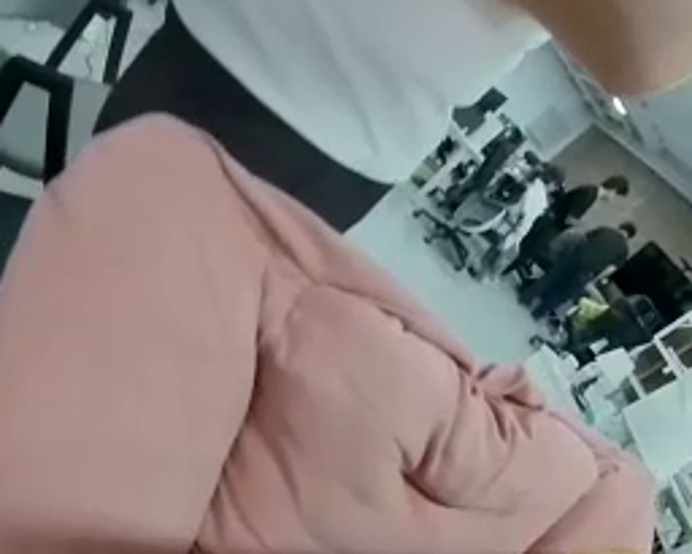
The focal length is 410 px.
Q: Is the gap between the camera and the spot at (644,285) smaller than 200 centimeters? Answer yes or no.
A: No
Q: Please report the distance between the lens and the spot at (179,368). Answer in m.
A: I'd say 0.181 meters.
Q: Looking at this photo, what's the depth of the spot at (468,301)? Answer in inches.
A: Roughly 125.7 inches.
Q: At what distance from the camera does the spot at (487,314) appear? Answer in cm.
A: About 324.4 centimeters from the camera.
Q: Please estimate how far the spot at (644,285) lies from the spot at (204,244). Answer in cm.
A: Roughly 474.5 centimeters.
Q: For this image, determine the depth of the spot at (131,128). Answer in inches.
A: The depth is 7.0 inches.
